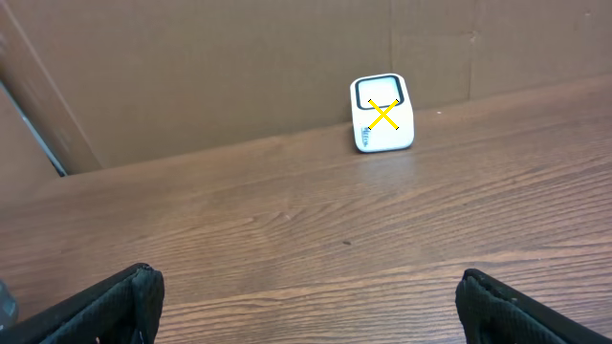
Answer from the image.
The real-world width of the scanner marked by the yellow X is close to 90 mm.
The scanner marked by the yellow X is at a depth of 471 mm.
